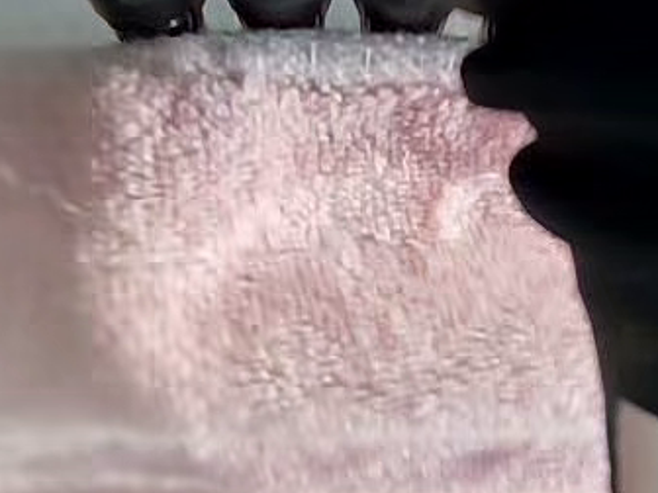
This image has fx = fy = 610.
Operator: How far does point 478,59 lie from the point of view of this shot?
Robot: Depth: 7.1 centimetres.
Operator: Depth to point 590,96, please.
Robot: Roughly 5.9 centimetres from the viewpoint.
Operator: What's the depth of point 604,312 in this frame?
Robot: 6.8 centimetres.
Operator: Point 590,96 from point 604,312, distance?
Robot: Around 2.4 centimetres.
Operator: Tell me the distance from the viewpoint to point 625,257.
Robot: Estimated at 6.3 centimetres.
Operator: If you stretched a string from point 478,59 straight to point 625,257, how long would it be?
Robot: 2.8 centimetres
